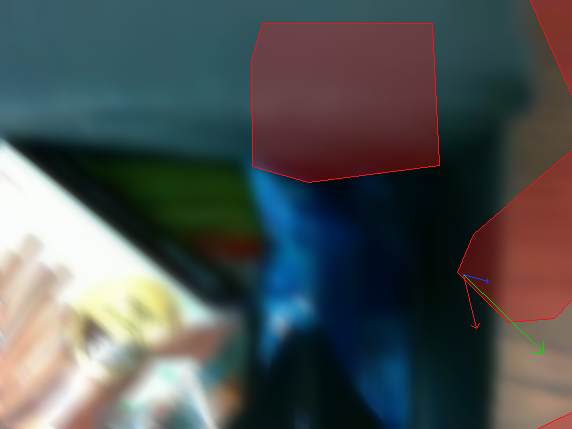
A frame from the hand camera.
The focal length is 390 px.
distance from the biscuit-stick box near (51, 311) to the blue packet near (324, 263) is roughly 8 cm
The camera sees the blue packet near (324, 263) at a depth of 12 cm.
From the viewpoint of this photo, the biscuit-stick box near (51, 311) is 10 cm away.
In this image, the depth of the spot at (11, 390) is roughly 10 cm.
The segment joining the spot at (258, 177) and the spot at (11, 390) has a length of 9 cm.
